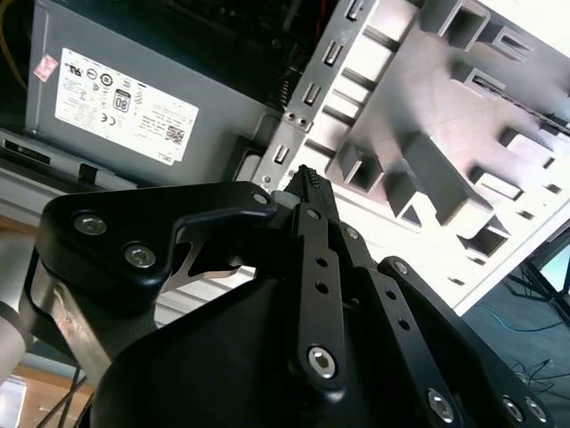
Input: Pixel x=199, y=186 and pixel x=192, y=88: which is further from the camera?
Output: pixel x=192, y=88
Input: Distance of pixel x=355, y=208 from the lens? [cm] A rough figure will do.
Output: 42
Input: how far apart pixel x=183, y=341 and pixel x=113, y=229
[cm] A rough figure will do.
Output: 3
Input: I'd like the distance from the camera to pixel x=329, y=231. [cm] A rough figure will do.
Output: 13
Input: distance pixel x=355, y=208 and pixel x=329, y=231
[cm] A rough figure will do.
Output: 30
Input: Tell me if pixel x=183, y=341 is farther away than pixel x=91, y=98.
Output: No
